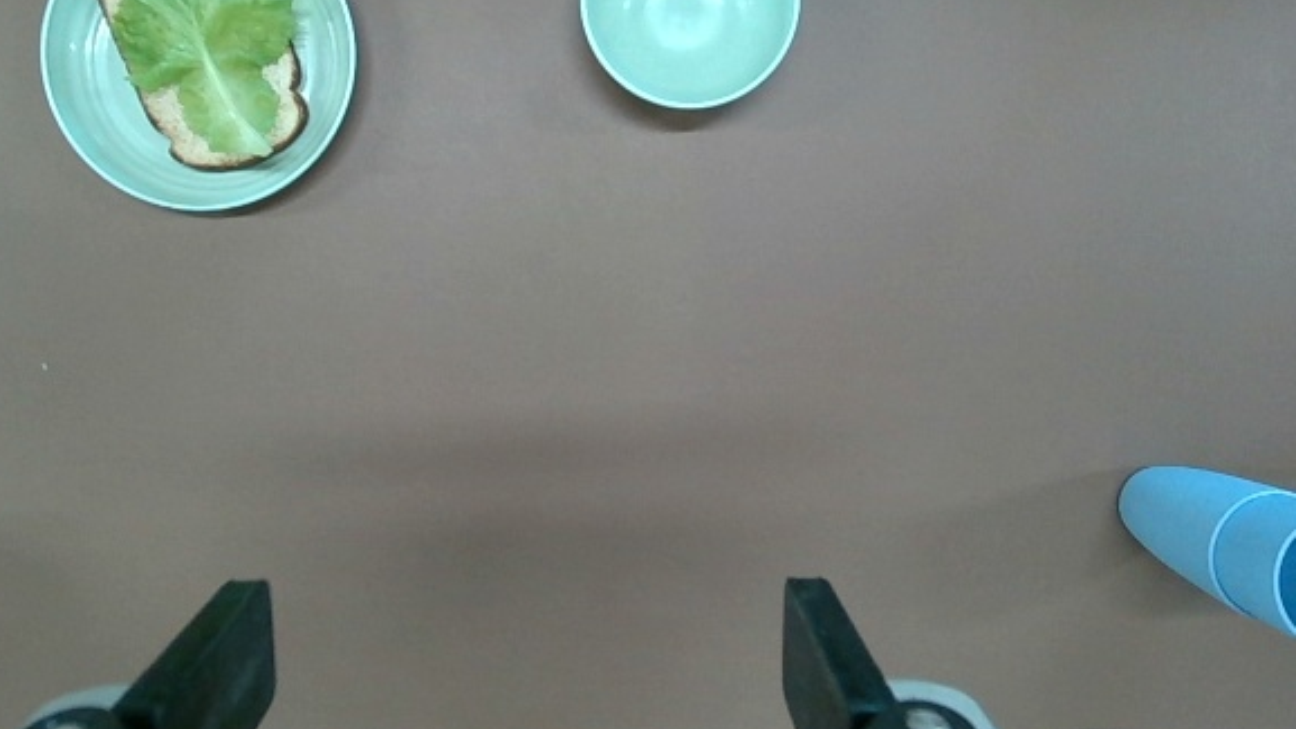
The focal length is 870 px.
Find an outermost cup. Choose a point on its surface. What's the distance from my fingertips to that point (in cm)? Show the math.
Where the fingertips would meet: pixel (531, 598), depth ≈ 16.4 cm
Outermost cup: pixel (1223, 530), depth ≈ 50.1 cm
Forward = object depth - fingertip depth = 50.1 - 16.4 = 33.7 cm
Right of the fingertips ≈ 38.1 cm
Down from the fingertips ≈ 8.9 cm
Distance = √(forward² + right² + down²) = √(33.7² + 38.1² + 8.9²) = 51.6 cm
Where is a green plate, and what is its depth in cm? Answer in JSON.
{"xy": [97, 108], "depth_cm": 56.2}
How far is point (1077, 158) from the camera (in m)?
0.597
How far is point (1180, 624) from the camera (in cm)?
60.9
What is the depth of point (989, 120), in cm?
59.4
